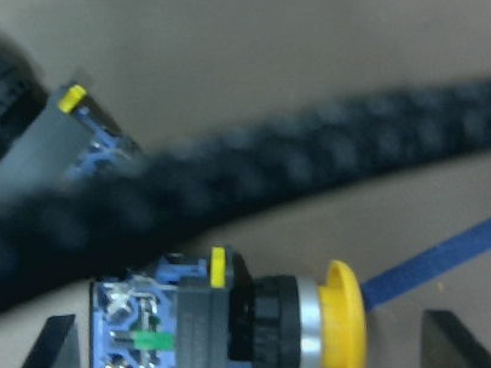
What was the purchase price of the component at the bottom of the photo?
The purchase price of the component cannot be determined from the photo.
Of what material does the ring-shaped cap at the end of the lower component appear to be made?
Yellow plastic
The yellow-capped push-button at (229, 328) — depth? Use cm. Roughly is fine.
16
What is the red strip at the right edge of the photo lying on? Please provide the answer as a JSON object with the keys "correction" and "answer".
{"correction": "The strip at the right edge is blue, not red.", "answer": "It is lying on a plain greyish-brown surface."}
